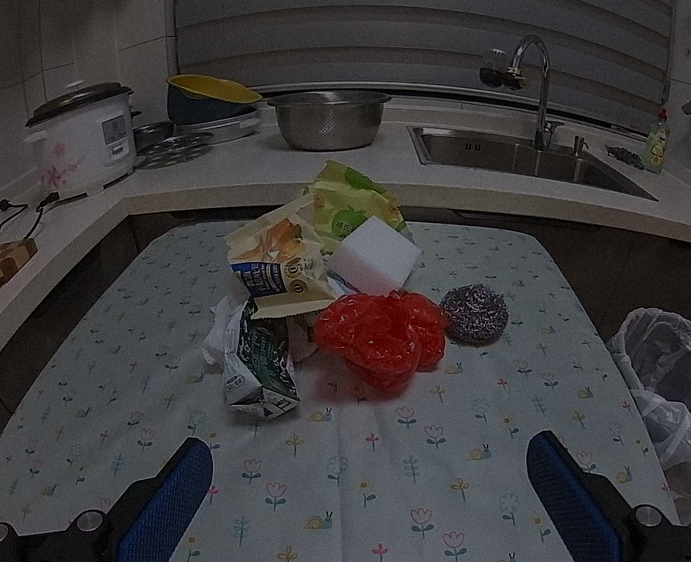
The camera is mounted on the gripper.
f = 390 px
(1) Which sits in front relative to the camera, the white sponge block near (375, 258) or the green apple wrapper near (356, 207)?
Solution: white sponge block
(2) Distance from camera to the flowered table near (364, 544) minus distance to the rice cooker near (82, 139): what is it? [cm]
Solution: -39.3
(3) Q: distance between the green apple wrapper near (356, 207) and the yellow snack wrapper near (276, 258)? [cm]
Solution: 13.7
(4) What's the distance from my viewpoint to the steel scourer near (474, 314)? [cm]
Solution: 37.8
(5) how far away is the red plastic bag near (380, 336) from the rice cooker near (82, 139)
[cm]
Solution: 72.3
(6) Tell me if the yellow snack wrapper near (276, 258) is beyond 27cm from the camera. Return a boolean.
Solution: True
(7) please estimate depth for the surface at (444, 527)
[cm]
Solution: 22.2
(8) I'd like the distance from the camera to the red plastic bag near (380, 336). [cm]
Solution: 29.5
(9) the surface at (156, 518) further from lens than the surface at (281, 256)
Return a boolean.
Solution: False
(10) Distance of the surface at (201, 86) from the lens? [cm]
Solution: 99.6
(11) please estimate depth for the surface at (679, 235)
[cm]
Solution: 58.5
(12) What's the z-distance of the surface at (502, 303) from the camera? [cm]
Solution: 39.4
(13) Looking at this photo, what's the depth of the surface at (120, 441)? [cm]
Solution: 28.9
